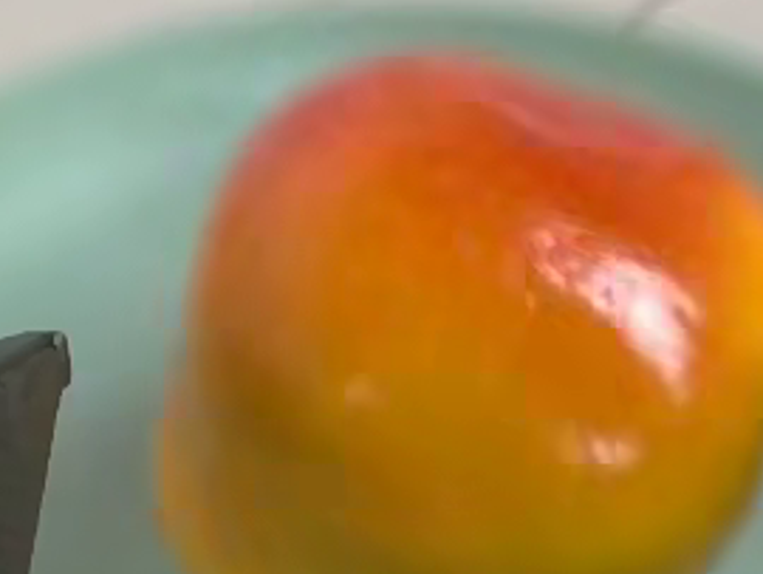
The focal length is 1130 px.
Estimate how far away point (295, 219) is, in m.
0.099
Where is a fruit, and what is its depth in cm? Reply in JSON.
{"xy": [470, 383], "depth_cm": 9.0}
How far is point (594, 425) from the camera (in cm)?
9.0
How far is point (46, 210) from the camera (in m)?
0.182
